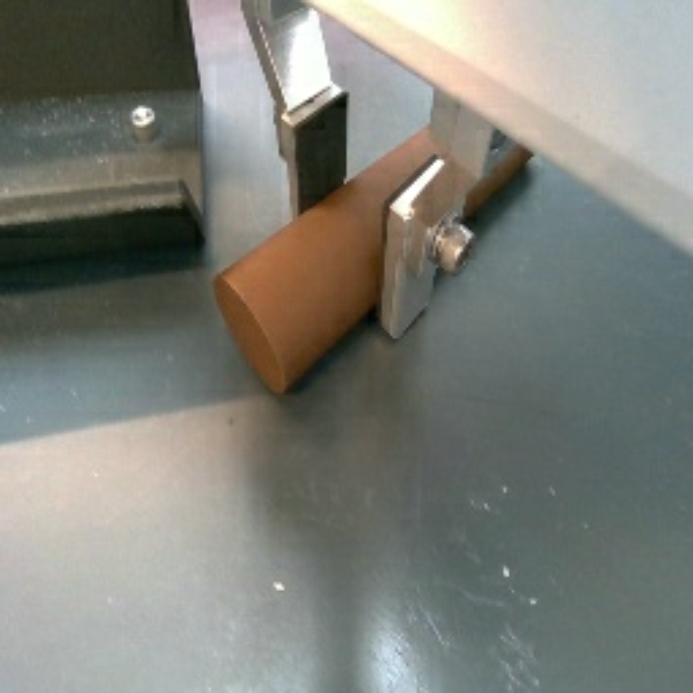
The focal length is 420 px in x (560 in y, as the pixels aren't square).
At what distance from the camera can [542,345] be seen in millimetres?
143

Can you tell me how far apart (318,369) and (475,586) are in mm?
64

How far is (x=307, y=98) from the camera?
0.135 meters

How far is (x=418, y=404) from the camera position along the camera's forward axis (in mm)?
129

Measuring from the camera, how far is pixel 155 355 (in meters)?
0.132

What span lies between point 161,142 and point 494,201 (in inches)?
5.54

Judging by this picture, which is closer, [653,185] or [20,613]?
[653,185]

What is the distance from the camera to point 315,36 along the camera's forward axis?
13.3 cm

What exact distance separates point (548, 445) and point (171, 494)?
4.25 inches

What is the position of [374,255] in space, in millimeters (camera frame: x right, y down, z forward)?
(12, -22, 138)

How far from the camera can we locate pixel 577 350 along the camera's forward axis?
0.469 ft

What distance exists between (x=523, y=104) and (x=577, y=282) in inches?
4.39

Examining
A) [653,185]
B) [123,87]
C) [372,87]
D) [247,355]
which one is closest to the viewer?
[653,185]

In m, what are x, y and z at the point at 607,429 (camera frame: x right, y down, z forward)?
(0.083, 0.019, 0.129)

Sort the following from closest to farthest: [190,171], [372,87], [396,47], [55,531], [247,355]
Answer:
[396,47] → [55,531] → [247,355] → [190,171] → [372,87]

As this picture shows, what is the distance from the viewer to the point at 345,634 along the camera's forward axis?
0.324 feet

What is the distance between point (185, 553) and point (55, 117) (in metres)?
0.156

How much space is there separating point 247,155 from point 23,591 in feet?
0.461

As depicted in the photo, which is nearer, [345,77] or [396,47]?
[396,47]

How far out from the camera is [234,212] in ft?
0.546

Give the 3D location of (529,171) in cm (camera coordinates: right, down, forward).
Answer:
(8.6, -5.9, 19.0)

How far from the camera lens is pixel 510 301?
152 mm

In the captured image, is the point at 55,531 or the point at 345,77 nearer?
the point at 55,531
